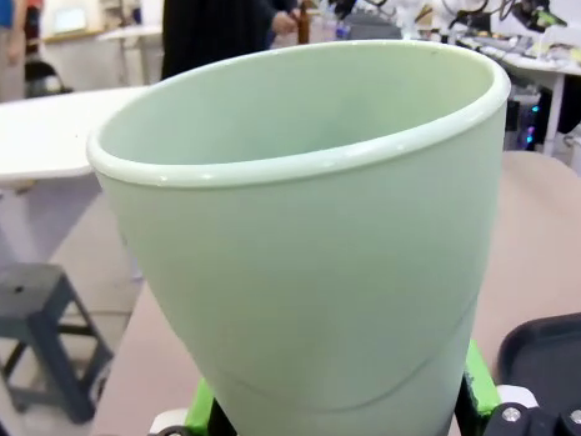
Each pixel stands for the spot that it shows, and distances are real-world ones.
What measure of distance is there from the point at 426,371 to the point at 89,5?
4.836 m

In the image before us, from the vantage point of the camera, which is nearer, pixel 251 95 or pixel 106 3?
pixel 251 95

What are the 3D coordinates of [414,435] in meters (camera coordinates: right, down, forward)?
(0.028, 0.050, 0.094)

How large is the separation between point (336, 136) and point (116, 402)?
0.277 meters

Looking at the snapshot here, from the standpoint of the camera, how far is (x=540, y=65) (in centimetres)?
173.2

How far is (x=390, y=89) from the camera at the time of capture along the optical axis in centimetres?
11.4

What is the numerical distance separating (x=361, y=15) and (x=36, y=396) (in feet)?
6.618

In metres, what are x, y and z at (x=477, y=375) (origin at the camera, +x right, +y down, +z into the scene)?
(0.051, 0.044, 0.113)

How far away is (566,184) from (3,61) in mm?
2969

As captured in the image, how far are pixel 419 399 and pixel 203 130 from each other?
0.269 ft

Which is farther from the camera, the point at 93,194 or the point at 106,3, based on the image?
the point at 106,3

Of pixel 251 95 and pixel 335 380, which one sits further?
pixel 251 95

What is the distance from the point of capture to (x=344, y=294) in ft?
0.208

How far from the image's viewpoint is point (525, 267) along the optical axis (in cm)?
42.6

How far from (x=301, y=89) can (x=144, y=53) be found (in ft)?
11.787

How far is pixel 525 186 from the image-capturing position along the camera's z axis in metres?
0.588

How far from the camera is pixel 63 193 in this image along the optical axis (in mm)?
2631

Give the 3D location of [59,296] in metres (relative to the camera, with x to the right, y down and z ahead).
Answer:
(-0.664, 0.227, 1.181)

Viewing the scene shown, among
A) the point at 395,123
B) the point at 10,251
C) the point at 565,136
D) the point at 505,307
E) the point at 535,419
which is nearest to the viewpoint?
the point at 535,419

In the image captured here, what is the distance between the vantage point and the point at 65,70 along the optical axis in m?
3.618

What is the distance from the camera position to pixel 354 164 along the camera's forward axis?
5.2cm

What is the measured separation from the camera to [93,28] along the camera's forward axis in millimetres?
3841

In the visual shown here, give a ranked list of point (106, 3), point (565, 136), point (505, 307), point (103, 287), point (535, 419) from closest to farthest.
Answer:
1. point (535, 419)
2. point (505, 307)
3. point (103, 287)
4. point (565, 136)
5. point (106, 3)
